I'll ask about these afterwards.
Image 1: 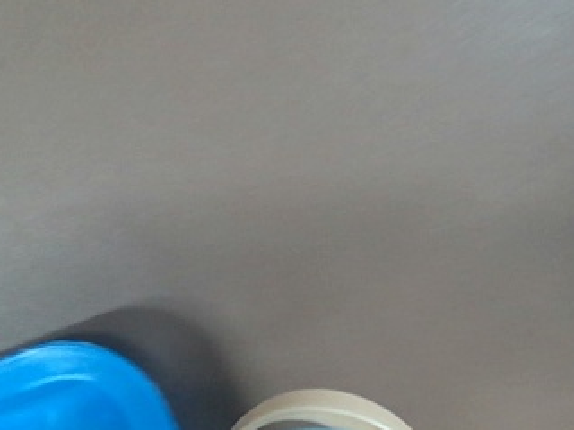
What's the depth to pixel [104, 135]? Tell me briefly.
10.7 in or so.
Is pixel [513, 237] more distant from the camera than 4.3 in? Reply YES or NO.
YES
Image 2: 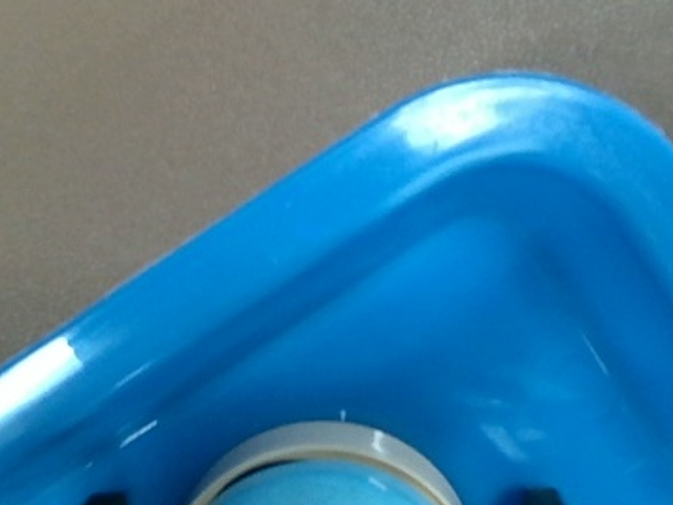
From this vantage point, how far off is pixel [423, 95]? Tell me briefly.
Close to 4.5 in.
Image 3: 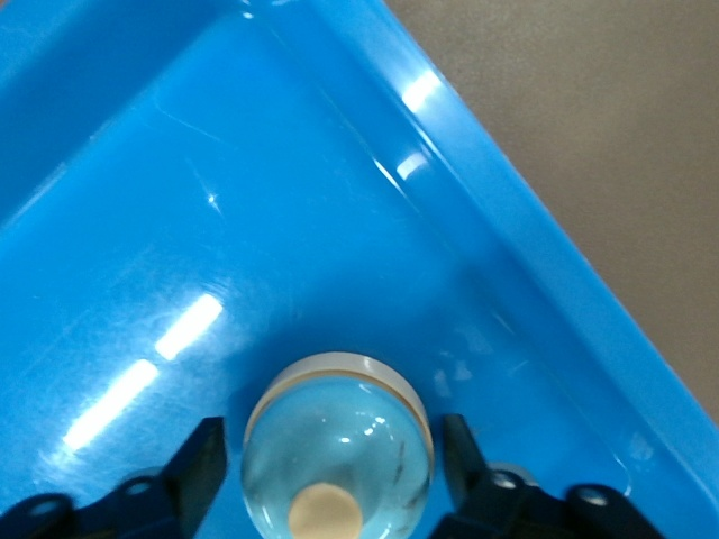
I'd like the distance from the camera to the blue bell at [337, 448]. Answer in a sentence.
I'd estimate 4.7 in.
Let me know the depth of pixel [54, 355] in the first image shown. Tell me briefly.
About 9.9 in from the camera.
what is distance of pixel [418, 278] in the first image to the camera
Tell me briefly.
10.4 in or so.
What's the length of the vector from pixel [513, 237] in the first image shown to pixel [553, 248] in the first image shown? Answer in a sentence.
That's roughly 0.6 in.
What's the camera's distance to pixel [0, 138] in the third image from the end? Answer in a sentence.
It's 10.9 in away.
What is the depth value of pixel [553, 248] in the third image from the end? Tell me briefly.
10.1 in, roughly.
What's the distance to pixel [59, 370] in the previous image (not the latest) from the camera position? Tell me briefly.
Looks like 4.7 in.
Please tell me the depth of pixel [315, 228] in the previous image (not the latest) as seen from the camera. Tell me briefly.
Maybe 4.6 in.
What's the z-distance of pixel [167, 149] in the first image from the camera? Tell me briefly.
Around 10.6 in.
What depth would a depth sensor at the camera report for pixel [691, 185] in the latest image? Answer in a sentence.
Pixel [691, 185] in the latest image sits about 5.6 in away.
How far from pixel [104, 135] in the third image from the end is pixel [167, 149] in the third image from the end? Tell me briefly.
Close to 1.0 in.
